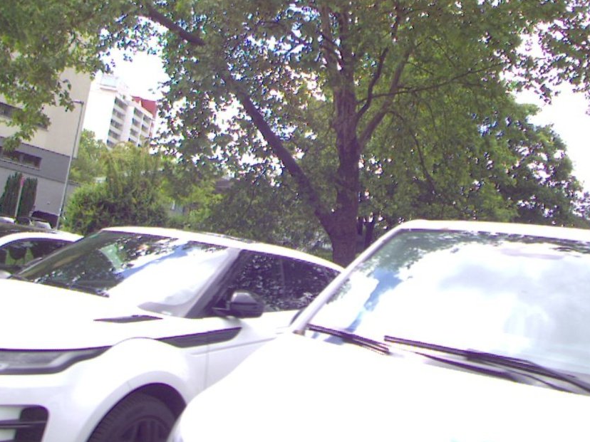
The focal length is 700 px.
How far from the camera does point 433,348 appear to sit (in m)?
2.51

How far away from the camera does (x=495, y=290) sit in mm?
3883

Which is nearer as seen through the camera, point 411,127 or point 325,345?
point 325,345

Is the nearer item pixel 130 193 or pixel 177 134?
pixel 177 134

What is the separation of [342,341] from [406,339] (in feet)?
0.86

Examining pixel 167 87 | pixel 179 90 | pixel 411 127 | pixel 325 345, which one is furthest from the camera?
pixel 411 127

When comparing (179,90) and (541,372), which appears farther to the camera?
(179,90)

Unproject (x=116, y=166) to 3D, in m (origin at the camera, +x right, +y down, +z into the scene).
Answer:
(-7.87, -2.26, 31.25)

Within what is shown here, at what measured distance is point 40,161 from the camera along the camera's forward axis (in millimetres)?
49840

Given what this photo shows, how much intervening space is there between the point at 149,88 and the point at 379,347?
43.8ft

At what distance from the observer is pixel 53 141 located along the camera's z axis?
165 feet

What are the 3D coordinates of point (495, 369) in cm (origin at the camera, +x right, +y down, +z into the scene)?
(69, 49, 238)

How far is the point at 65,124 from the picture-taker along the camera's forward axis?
167 feet

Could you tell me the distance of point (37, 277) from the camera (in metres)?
4.79

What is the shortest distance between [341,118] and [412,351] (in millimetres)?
17275

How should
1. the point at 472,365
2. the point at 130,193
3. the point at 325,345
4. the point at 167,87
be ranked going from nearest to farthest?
the point at 472,365 < the point at 325,345 < the point at 167,87 < the point at 130,193

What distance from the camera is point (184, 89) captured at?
13.9 m

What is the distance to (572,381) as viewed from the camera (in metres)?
2.24

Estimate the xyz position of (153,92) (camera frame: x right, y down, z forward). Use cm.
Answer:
(-301, -263, 1523)

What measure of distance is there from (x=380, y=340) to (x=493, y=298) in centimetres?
148

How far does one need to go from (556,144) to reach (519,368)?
50759mm

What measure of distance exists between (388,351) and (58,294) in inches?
82.0

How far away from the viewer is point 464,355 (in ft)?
8.11
